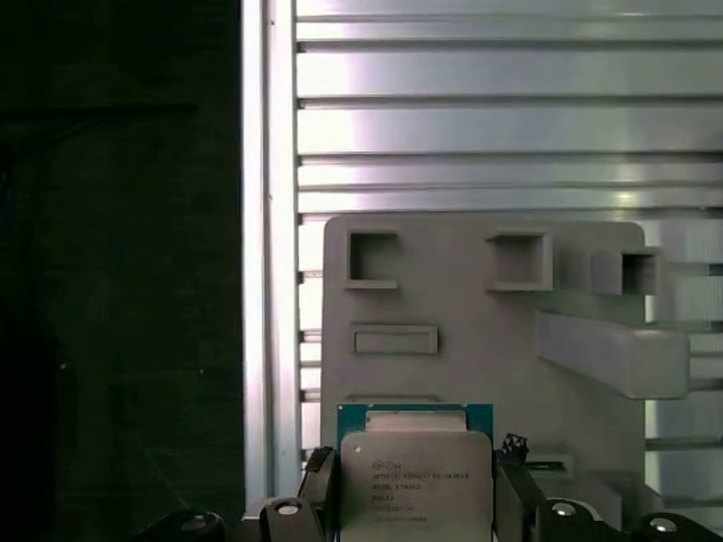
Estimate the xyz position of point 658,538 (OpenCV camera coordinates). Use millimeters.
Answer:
(59, 53, 102)

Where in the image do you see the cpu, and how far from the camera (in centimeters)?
[413,486], 14.8 centimeters

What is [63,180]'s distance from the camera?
3.998 feet

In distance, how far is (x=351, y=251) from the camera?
1.065ft

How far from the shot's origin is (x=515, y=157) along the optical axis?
0.36 metres

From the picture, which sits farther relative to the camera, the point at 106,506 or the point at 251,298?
the point at 106,506

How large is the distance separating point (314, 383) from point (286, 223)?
0.11 metres

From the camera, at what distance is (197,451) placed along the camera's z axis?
119.2 cm

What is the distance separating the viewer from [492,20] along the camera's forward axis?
0.36 metres

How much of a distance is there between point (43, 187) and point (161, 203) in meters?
0.28

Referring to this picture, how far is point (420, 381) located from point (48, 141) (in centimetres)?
114.2

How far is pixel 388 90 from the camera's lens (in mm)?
361

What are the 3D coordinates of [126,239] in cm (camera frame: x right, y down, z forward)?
(-53.2, -7.1, 121.2)

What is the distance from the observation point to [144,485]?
1.20 m

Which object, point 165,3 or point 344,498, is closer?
point 344,498

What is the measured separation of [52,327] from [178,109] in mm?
571

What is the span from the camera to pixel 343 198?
14.24 inches

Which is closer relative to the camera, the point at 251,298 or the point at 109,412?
the point at 251,298
